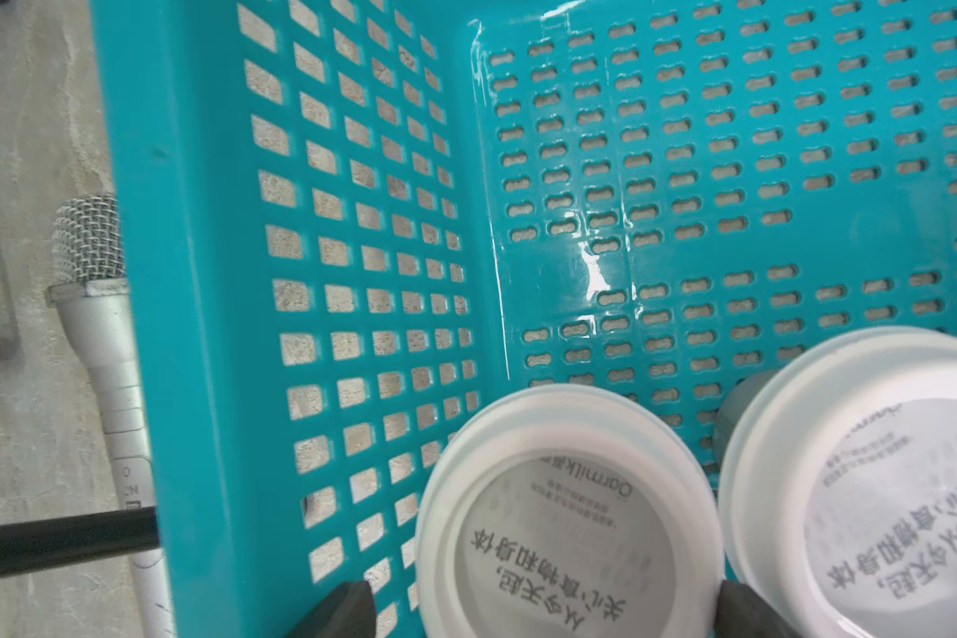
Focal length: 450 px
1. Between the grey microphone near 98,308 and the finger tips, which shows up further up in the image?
the grey microphone near 98,308
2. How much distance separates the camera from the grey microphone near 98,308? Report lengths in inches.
5.8
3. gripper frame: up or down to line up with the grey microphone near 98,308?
up
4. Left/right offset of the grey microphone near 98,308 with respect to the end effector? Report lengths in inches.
left by 5.8
